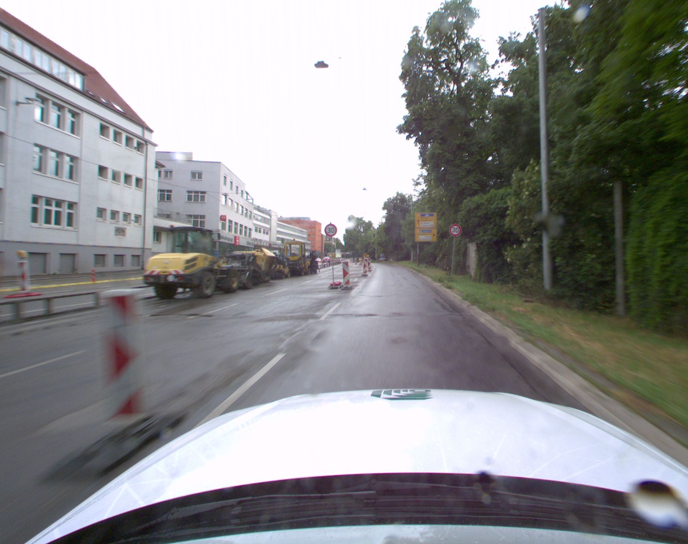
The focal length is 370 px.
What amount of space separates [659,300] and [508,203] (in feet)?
21.1

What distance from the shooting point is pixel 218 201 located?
6282 centimetres

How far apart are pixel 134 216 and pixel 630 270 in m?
43.1

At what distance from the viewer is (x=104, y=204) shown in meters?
36.4

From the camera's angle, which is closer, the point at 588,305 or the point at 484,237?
the point at 588,305

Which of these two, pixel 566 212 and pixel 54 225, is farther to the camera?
pixel 54 225

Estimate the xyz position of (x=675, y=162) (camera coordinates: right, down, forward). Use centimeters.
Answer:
(866, -280, 825)

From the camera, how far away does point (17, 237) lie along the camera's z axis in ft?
95.0

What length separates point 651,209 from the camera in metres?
8.51

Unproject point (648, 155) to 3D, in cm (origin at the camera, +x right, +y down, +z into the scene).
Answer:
(923, -346, 969)

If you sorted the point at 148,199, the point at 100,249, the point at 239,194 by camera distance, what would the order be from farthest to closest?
1. the point at 239,194
2. the point at 148,199
3. the point at 100,249

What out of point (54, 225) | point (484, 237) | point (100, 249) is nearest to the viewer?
point (484, 237)

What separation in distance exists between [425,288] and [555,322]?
8062 millimetres

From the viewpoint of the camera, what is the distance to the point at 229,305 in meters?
12.0

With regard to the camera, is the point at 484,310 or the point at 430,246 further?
the point at 430,246

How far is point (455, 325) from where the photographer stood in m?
7.52

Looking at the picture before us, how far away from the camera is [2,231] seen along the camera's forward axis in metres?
28.0

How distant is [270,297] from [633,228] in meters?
12.0

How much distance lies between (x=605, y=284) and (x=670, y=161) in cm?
443

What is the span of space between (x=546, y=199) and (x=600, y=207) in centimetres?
182

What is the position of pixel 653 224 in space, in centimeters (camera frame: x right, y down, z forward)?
(793, -118, 826)

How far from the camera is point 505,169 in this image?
20971mm

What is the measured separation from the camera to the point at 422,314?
9.08 meters
